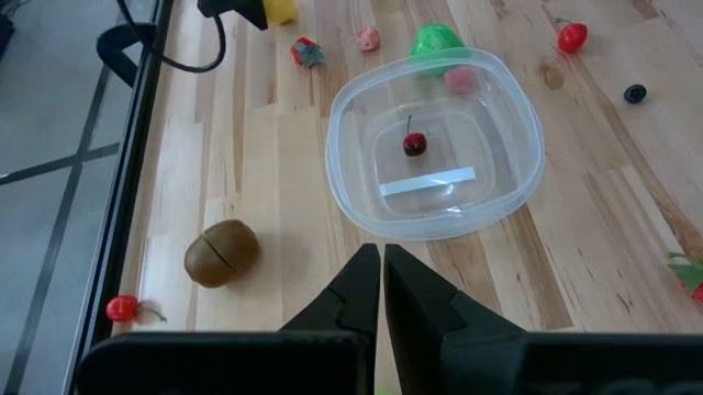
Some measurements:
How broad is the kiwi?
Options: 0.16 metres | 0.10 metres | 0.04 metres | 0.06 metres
0.06 metres
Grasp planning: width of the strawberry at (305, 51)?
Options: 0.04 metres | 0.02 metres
0.04 metres
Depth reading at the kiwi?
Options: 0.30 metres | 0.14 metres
0.30 metres
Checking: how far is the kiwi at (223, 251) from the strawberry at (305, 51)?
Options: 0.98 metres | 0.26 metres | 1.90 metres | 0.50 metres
0.26 metres
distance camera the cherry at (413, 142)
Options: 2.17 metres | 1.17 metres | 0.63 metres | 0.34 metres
0.34 metres
